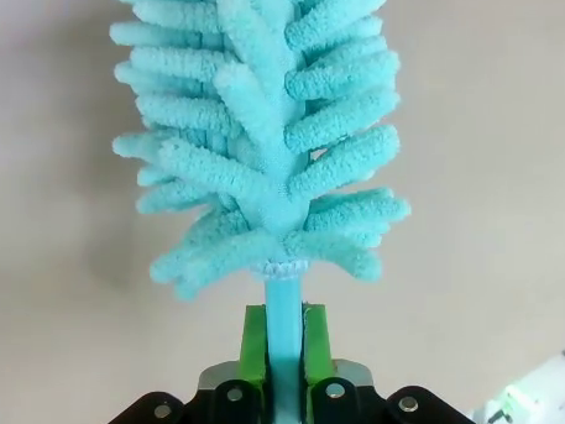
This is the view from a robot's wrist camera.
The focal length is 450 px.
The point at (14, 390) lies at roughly 20 cm from the camera.
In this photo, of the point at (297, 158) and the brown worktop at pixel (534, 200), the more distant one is the brown worktop at pixel (534, 200).
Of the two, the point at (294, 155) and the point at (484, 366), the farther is the point at (484, 366).
